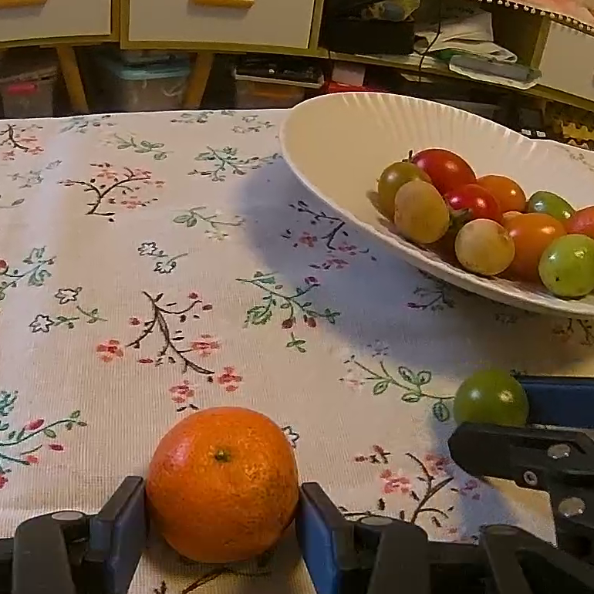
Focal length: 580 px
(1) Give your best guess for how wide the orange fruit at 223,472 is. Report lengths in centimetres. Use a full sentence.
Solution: Side to side, the width of the orange fruit at 223,472 is about 3.8 centimetres.
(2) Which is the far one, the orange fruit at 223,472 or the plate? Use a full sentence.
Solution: Of the orange fruit at 223,472 and the plate, the camera is farther from the plate.
